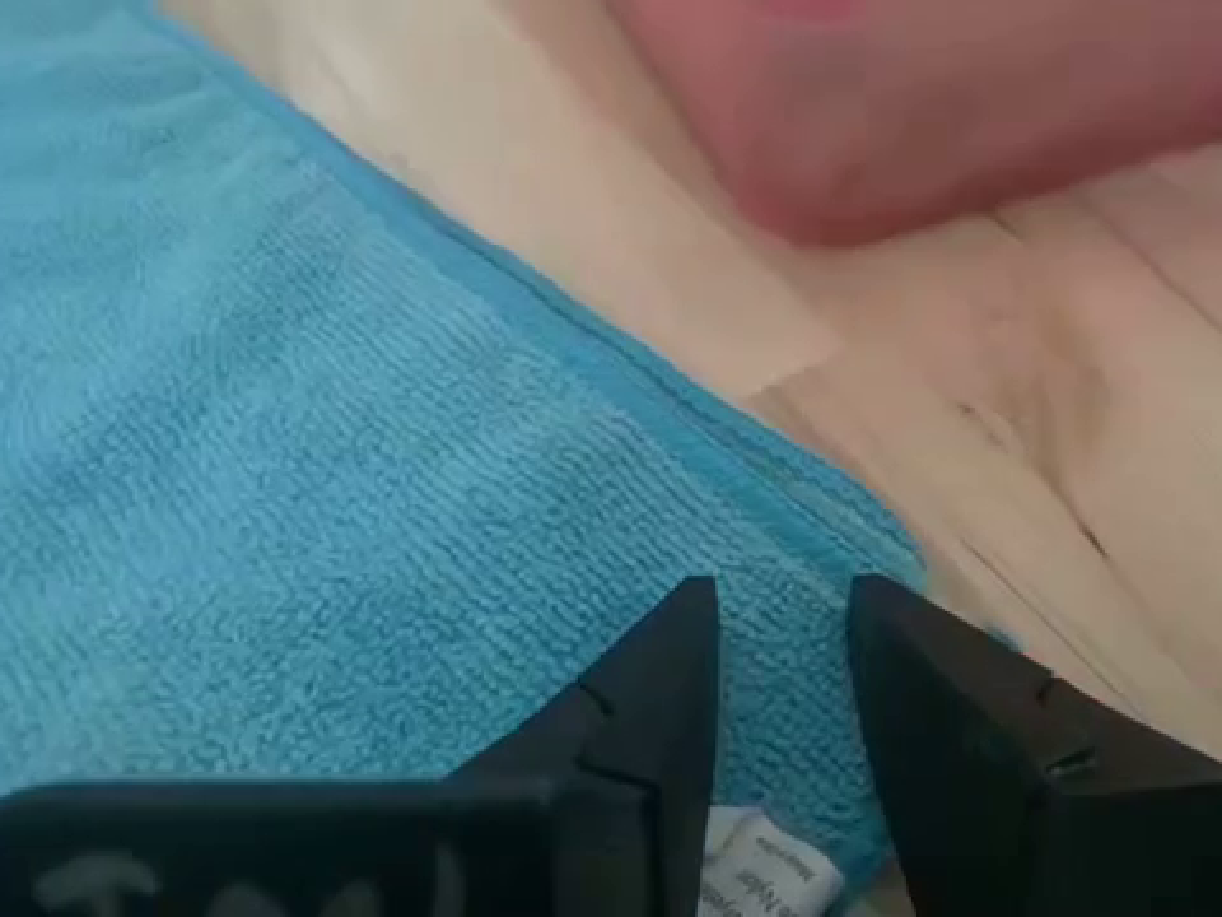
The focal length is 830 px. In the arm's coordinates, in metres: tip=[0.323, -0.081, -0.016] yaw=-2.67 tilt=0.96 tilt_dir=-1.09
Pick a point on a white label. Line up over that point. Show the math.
White label: pixel (772, 877)
Spot straight below the gripper: (785, 618)
Error right in the image: about -0.004 m
Error up in the image: about -0.032 m
Image right, in the arm's axes = (cos(yaw), sin(yaw)) = (cos(-2.67), sin(-2.67)) = (-0.891, -0.454)
Image up, in the arm's axes = (-sin(yaw), cos(yaw)) = (0.454, -0.891)
Move = error right * image right + error up * image up = -0.004 * (-0.891, -0.454) + (-0.032) * (0.454, -0.891) = (-0.011, 0.030) m
Target = tip + move = (0.323, -0.081) + (-0.011, 0.030) = (0.312, -0.051) m
Length of the move = sqrt((-0.011)^2 + 0.030^2) = 0.032 m
Lined up before the move (within 0.02 m)? 0.032 >= 0.02, so no
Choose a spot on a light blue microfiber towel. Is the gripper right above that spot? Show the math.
Light blue microfiber towel: pixel (309, 485)
Spot straight below the gripper: (785, 618)
Error right in the image: about -0.072 m
Error up in the image: about 0.023 m
Image right, in the arm's axes = (cos(yaw), sin(yaw)) = (cos(-2.67), sin(-2.67)) = (-0.891, -0.454)
Image up, in the arm's axes = (-sin(yaw), cos(yaw)) = (0.454, -0.891)
Move = error right * image right + error up * image up = -0.072 * (-0.891, -0.454) + 0.023 * (0.454, -0.891) = (0.075, 0.012) m
Target = tip + move = (0.323, -0.081) + (0.075, 0.012) = (0.398, -0.069) m
Length of the move = sqrt(0.075^2 + 0.012^2) = 0.076 m
Lined up (within 0.02 m)? 0.076 >= 0.02, so no
